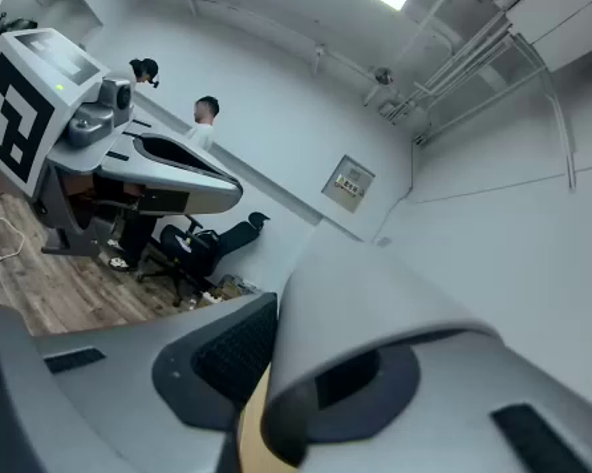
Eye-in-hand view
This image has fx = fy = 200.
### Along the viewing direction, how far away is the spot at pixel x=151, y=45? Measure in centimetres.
About 171.4 cm.

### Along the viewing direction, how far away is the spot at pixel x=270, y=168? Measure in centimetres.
About 212.1 cm.

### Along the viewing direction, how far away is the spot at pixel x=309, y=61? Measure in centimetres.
About 196.5 cm.

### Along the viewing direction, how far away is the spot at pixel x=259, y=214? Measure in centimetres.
About 214.9 cm.

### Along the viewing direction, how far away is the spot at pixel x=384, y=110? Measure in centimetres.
About 207.8 cm.

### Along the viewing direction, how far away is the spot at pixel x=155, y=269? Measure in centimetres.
About 175.5 cm.

